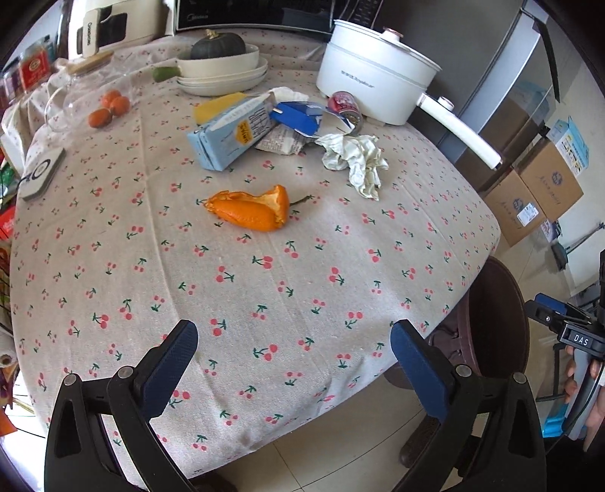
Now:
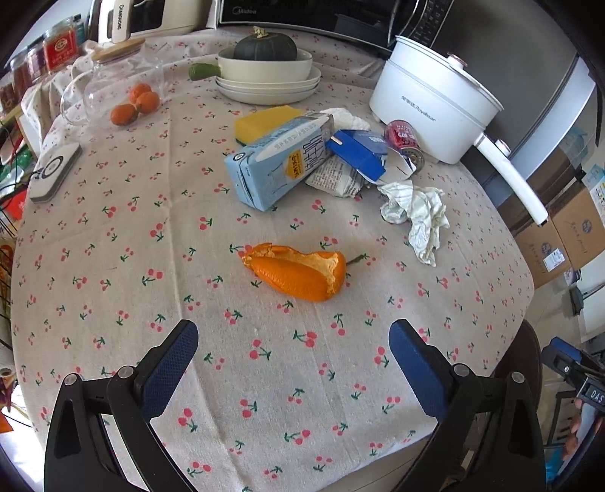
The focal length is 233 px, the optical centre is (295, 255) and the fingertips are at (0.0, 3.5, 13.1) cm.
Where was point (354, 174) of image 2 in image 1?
[296, 136]
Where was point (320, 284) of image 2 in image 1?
[270, 215]
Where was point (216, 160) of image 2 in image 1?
[182, 142]
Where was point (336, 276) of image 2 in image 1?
[280, 203]
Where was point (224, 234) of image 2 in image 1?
[191, 192]
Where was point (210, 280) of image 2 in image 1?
[181, 226]
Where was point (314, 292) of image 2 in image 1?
[265, 223]
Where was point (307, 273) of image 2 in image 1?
[258, 207]
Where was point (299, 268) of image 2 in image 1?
[251, 205]
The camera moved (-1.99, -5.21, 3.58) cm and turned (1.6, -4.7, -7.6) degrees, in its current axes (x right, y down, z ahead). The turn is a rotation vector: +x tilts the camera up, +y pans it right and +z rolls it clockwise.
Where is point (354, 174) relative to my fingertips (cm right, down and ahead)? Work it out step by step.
Match in image 1: (296, 136)
Lens distortion: too large to triangulate
Estimated depth ≈ 22.6 cm
Right of the camera ≈ 6.1 cm
Down from the camera ≈ -8.4 cm
Offset = (right, down, depth) - fingertips = (6.1, -8.4, 22.6) - (0.0, 3.5, 13.1) = (6.1, -11.9, 9.5) cm
Is that point where the fingertips would close? no
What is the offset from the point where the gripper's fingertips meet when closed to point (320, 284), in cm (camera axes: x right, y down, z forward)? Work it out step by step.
Match in image 1: (270, 215)
Lens distortion: small
Corrected for the turn = (270, 215) rotated by (-1.6, 4.7, 7.6) degrees = (294, 220)
Shift in y = 220 - 284 = -64 px
Pixels from centre = 220 - 255 = -35 px
Depth = (focal length * move down - pixels from centre * move ahead) / shift = (233 * (-5.21) - (-35) * 3.58) / (-64) = (-1213.93 - (-125.3)) / (-64) = -1088.63 / (-64) = 17.0 cm
Right of the camera = (x - centre x) * depth / focal length = (320 - 295) * 17.0 / 233 = 1.8 cm
Down from the camera = (y - centre y) * depth / focal length = (284 - 255) * 17.0 / 233 = 2.1 cm
Offset = (right, down, depth) - fingertips = (1.8, 2.1, 17.0) - (0.0, 3.5, 13.1) = (1.8, -1.4, 3.9) cm
Is that point where the fingertips would close? no
